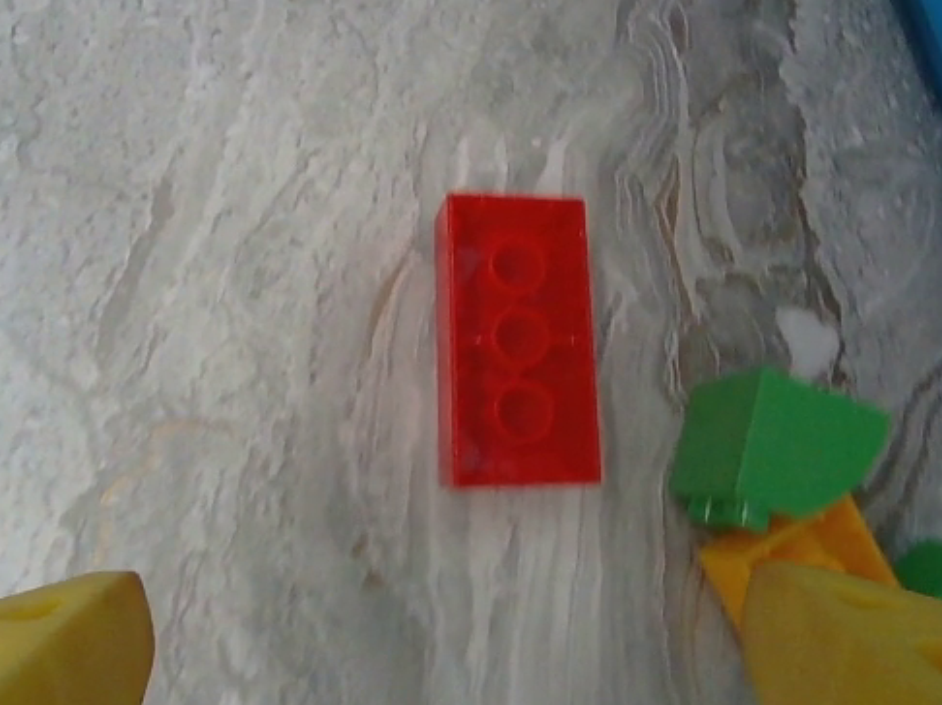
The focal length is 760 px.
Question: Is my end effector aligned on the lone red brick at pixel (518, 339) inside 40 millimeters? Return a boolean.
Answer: True

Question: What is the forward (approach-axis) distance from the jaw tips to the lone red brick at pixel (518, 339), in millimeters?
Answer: 77 millimeters.

